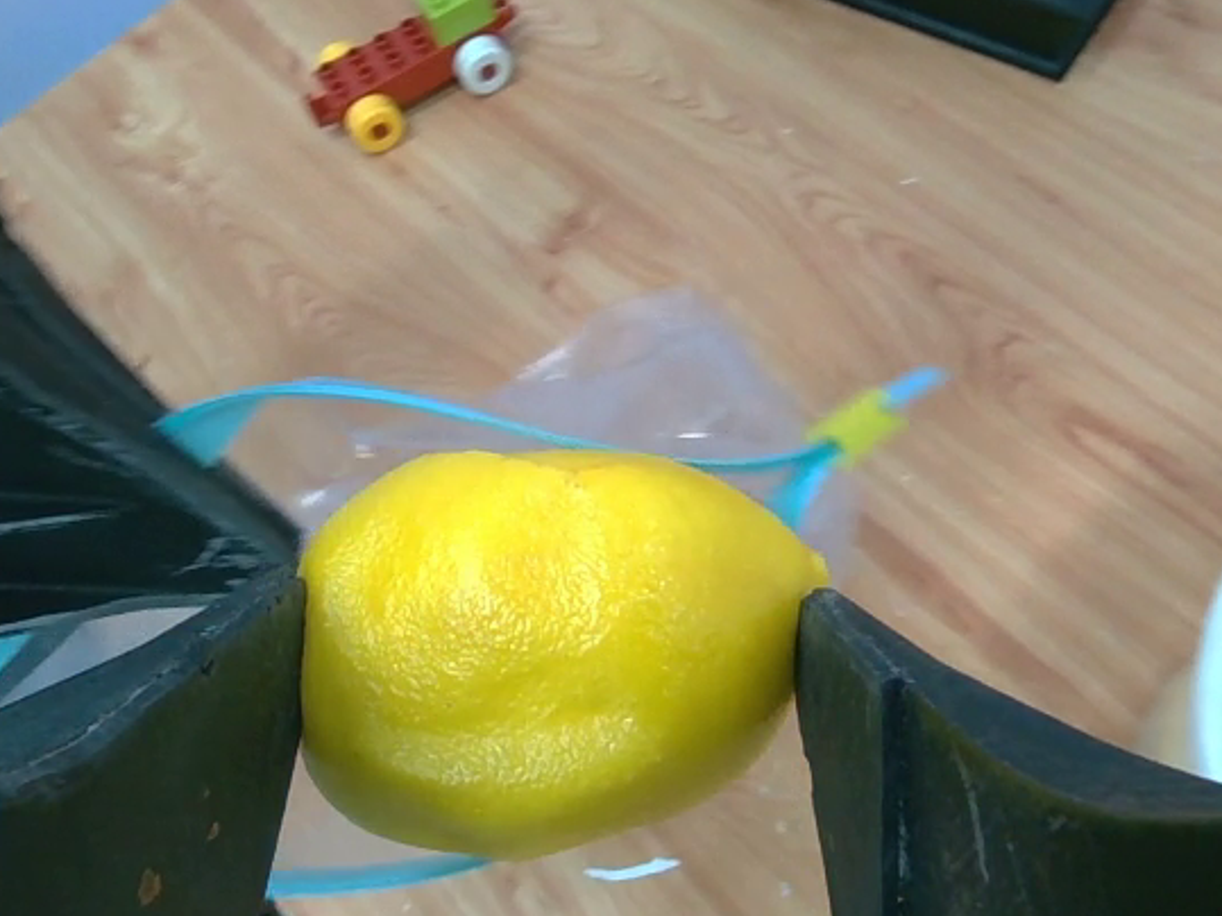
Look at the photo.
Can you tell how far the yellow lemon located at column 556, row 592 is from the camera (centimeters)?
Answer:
12.6
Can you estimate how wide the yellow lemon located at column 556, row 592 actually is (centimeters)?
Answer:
6.8
